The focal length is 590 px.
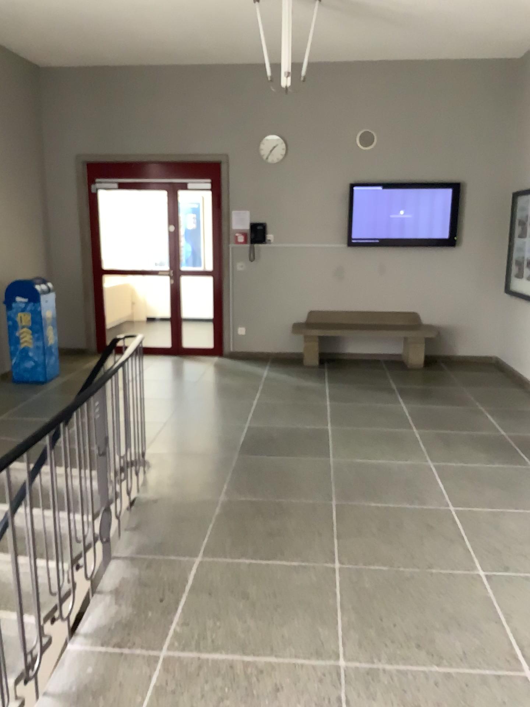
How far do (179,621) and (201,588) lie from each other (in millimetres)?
240

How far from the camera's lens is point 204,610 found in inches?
100.0

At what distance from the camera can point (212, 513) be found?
3402 mm

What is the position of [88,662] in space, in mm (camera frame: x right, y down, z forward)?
(-658, 1188, 2219)

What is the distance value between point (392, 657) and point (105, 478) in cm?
154

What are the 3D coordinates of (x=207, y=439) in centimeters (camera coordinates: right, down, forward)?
(-44, 73, 461)

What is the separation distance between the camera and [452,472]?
3957mm

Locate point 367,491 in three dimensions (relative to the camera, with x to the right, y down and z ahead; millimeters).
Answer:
(641, 905, 3676)

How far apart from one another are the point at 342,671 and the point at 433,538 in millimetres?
1125

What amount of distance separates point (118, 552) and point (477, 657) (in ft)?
5.62

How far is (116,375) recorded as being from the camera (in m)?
3.73

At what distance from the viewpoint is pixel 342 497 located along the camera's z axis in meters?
3.61

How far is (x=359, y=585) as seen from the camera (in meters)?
2.71

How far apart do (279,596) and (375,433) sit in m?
2.23

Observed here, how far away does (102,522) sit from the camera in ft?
9.39

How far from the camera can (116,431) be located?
3365 mm

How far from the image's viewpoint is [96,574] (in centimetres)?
274
